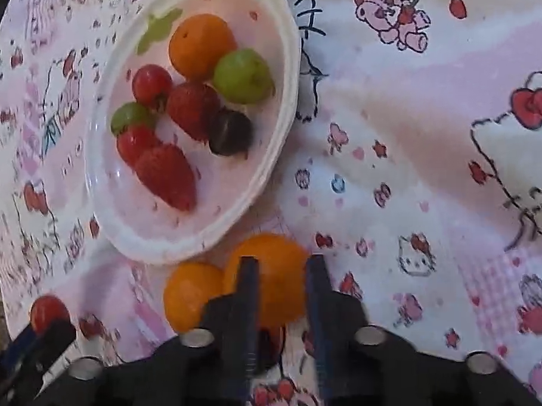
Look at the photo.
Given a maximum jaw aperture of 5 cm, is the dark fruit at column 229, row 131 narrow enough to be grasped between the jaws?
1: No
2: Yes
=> 2
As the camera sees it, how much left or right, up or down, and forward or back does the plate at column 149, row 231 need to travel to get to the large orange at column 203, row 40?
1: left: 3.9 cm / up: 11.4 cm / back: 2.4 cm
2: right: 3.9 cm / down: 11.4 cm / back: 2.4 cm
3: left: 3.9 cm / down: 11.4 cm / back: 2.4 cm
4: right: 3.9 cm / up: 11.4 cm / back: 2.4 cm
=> 4
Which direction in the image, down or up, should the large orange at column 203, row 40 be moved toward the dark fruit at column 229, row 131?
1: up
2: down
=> 2
